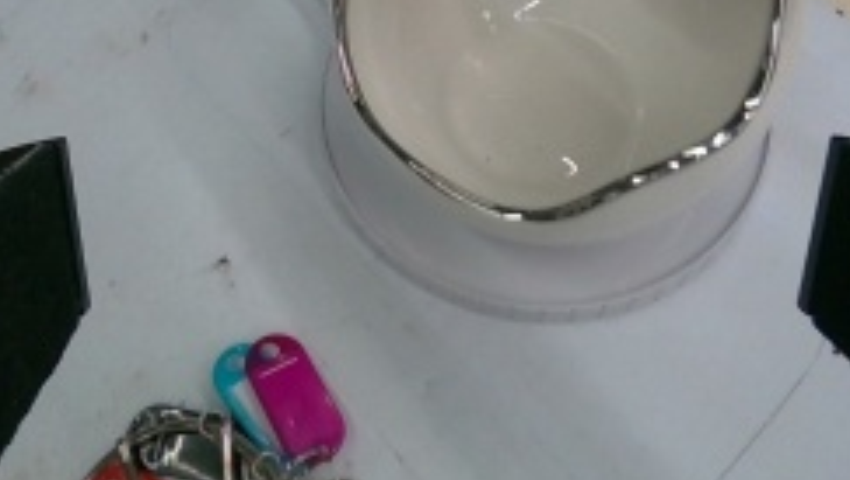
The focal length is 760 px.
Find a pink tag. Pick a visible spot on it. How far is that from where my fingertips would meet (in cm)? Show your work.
Where the fingertips would meet: pixel (419, 180), depth ≈ 11.2 cm
Pink tag: pixel (306, 418), depth ≈ 25.0 cm
Ahead = object depth − fingertip depth = 25.0 − 11.2 = 13.8 cm
Right of the fingertips ≈ -2.6 cm
Down from the fingertips ≈ 8.6 cm
Straight-line distance = √(ahead² + right² + down²) = √(13.8² + (-2.6)² + 8.6²) = 16.5 cm
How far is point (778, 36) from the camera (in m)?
0.188
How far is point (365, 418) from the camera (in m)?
0.256
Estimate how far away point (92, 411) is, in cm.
27.0
